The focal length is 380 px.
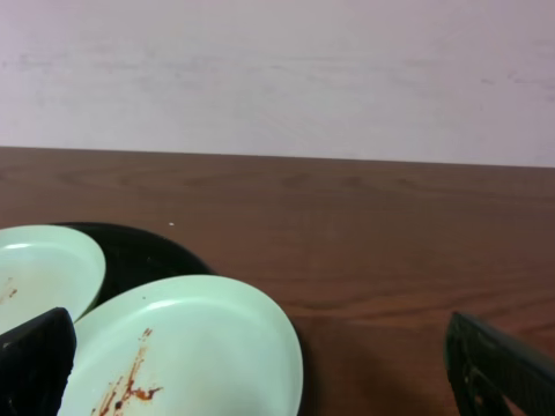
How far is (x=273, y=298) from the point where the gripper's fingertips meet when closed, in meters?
0.250

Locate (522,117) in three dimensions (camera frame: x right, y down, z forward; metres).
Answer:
(0.370, -0.138, 0.587)

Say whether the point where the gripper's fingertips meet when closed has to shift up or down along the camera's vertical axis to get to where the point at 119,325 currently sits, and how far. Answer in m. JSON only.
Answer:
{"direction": "down", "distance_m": 0.057}

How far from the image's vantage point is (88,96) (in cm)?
57.1

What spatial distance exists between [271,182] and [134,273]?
244 millimetres

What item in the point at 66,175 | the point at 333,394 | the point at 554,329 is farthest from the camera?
the point at 66,175

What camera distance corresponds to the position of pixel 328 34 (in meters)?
0.526

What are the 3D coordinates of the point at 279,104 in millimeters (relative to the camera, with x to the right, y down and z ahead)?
(2, -158, 575)

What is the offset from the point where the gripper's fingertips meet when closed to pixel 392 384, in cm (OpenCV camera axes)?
(8.8, 9.1, 17.7)

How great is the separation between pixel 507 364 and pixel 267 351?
7.62 inches

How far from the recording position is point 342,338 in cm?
30.5

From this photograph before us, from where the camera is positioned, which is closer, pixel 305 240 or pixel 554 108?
pixel 305 240

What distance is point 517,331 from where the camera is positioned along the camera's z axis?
12.61 inches

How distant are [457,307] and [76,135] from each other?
59.8 cm

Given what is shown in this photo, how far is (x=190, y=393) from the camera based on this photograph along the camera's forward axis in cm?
23.4

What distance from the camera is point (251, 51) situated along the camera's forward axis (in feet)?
1.758

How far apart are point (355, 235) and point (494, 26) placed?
14.06 inches

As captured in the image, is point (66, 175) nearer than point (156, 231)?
No

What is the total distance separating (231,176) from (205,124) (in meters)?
0.106

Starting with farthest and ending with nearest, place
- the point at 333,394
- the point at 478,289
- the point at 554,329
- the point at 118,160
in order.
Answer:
1. the point at 118,160
2. the point at 478,289
3. the point at 554,329
4. the point at 333,394

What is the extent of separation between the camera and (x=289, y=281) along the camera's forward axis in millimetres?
362

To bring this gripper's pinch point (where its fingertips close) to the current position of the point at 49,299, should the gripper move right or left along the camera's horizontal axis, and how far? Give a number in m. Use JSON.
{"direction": "left", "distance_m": 0.192}

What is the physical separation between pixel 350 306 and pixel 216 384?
14.4cm

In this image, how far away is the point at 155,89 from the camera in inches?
22.21

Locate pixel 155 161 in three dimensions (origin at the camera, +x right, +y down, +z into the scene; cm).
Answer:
(-19.5, -7.5, 58.7)

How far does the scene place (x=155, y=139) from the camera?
0.606 metres
